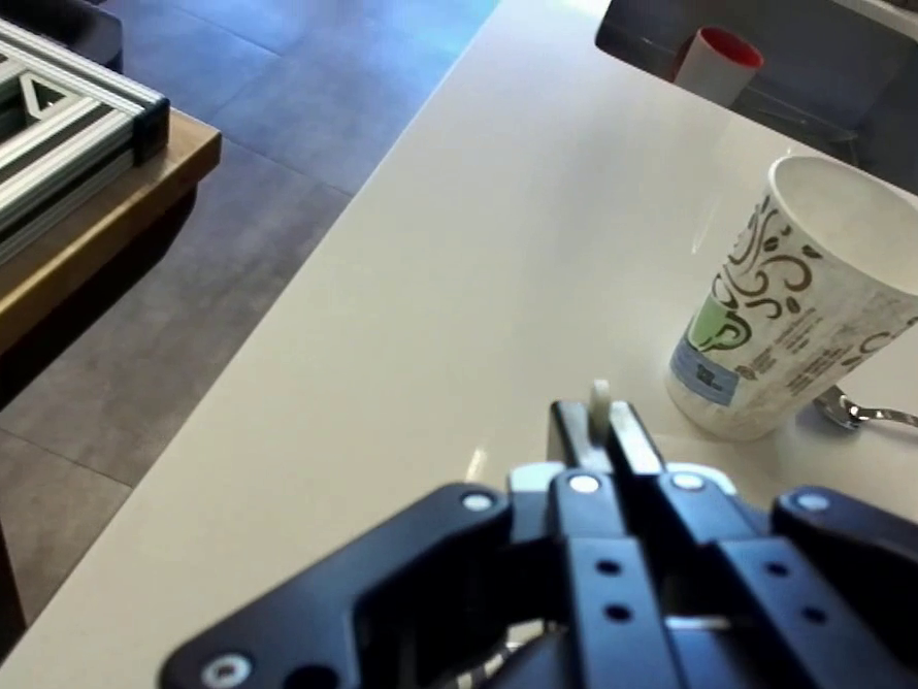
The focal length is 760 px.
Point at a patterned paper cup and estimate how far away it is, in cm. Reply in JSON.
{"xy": [842, 266], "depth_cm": 27.7}
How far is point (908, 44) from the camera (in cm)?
103.5
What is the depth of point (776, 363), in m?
0.318
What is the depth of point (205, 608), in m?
0.241
